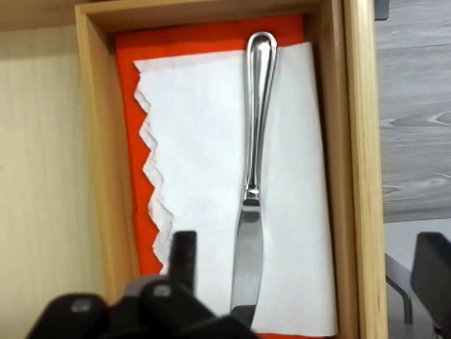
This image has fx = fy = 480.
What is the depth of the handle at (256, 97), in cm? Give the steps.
Real size ≈ 11.1 cm
Opposite edges: (249, 198), (262, 32)
Apparent size = sqrt((262 - 249)^2 + (198 - 32)^2) = 167 px
Depth = focal length * real size / apparent size = 480 * 11.1 / 167 = 31.9 cm
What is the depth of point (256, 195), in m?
0.33
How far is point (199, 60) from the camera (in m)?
0.33
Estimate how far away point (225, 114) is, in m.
0.33
